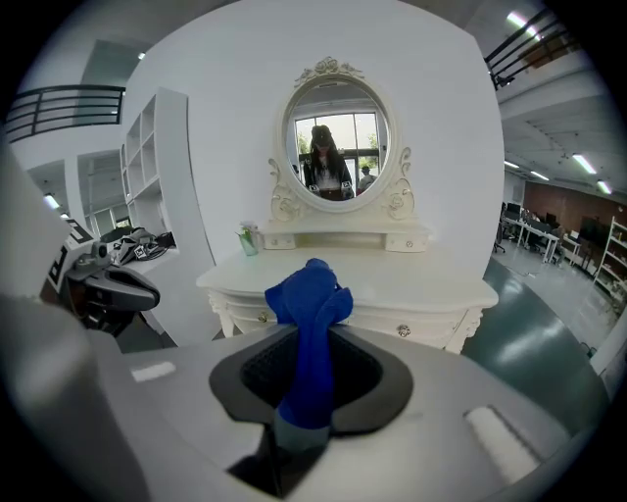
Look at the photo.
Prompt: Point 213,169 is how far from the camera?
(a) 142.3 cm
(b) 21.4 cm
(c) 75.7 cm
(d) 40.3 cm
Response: (c)

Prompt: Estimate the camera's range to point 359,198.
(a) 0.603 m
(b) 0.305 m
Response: (a)

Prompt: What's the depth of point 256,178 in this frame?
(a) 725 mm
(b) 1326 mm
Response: (a)

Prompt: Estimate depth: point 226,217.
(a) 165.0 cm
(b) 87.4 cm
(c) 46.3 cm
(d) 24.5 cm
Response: (b)

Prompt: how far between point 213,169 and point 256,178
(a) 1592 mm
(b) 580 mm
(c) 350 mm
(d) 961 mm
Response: (c)

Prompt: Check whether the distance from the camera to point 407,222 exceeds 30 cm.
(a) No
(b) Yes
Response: (b)

